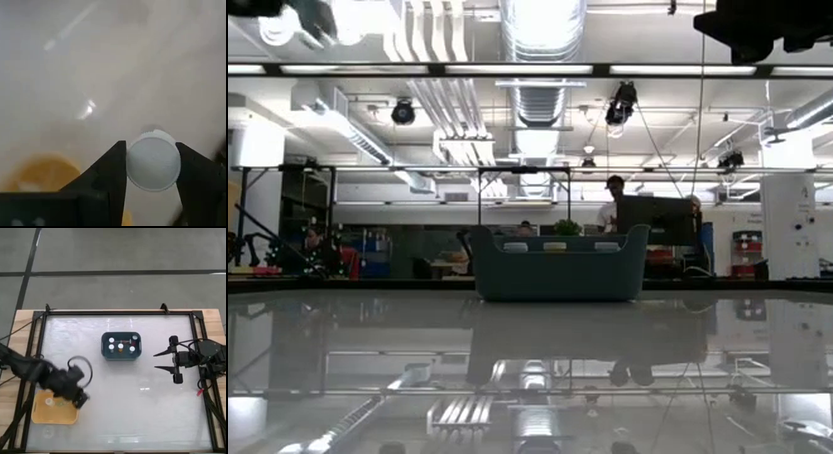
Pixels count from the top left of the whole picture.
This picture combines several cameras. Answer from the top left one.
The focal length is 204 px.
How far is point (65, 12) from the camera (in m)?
0.277
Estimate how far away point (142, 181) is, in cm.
9.2
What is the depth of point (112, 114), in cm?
30.4
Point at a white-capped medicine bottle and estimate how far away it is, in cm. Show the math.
Location: (154, 164)
Edges: (153, 130), (153, 191)
Size in the image = 191 − 130 = 61 px
Actual size ≈ 2.8 cm
Distance = focal length × actual size / size in the image = 204 × 2.8 / 61 = 9.4 cm
